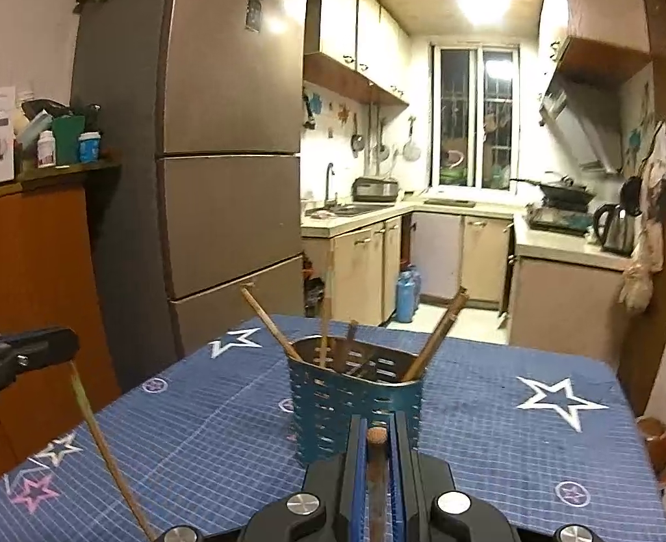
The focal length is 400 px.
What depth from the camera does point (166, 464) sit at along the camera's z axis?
1.376 ft

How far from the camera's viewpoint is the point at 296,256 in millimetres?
1371

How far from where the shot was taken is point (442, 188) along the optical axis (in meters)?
3.446

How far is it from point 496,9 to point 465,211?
160.2 cm

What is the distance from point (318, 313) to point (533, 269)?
968 mm

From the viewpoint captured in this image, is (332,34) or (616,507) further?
(332,34)

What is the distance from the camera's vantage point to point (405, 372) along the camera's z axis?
1.317 feet

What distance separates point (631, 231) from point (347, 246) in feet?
4.282

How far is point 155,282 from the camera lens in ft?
3.145

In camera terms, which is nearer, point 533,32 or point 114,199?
point 114,199

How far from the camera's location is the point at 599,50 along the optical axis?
120.1 cm

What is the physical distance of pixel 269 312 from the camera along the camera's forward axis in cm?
126.1

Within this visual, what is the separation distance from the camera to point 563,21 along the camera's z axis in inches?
48.76

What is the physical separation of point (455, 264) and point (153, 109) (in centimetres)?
255.9

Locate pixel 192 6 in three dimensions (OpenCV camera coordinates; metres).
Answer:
(-0.365, -0.669, 0.802)

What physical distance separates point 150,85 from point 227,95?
0.216m

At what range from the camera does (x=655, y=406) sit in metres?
1.038

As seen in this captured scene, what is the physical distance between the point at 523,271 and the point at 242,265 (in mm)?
1046

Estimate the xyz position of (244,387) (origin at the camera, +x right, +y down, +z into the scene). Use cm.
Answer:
(-14.3, 18.1, 60.9)

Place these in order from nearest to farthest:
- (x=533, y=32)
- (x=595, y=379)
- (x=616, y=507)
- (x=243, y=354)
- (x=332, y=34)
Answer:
(x=616, y=507), (x=595, y=379), (x=243, y=354), (x=332, y=34), (x=533, y=32)

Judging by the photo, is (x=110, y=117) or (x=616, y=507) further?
(x=110, y=117)

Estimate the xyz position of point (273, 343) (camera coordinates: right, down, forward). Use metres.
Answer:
(-0.119, 0.141, 0.773)

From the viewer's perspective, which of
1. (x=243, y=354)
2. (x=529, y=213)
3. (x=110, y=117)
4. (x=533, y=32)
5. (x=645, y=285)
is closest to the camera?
(x=243, y=354)
